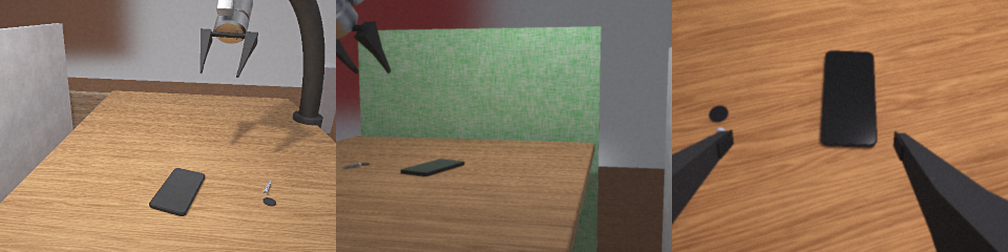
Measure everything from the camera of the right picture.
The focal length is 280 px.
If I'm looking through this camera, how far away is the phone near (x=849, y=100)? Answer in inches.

14.1

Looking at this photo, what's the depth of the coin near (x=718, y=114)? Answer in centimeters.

35.2

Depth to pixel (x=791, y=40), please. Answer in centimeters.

40.8

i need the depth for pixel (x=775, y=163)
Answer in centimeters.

33.0

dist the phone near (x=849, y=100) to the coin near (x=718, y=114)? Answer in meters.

0.166

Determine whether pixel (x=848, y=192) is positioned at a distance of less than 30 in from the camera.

Yes.

